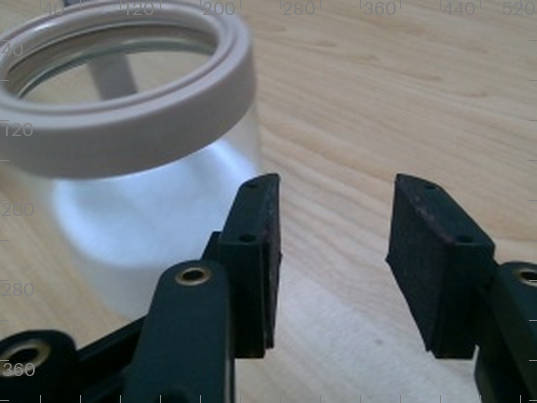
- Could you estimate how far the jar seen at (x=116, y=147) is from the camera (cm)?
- around 10.0cm
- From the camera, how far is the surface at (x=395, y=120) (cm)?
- around 24.1cm
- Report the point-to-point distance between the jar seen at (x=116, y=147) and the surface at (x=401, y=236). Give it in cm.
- around 6.9cm
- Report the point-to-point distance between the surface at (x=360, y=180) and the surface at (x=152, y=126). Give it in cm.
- around 13.1cm
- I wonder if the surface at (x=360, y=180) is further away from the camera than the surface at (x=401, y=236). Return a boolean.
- true
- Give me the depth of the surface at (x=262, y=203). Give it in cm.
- around 8.9cm
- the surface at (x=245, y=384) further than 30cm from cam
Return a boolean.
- false
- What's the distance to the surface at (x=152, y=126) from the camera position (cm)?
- around 10.0cm
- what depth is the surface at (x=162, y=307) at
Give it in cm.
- around 6.4cm
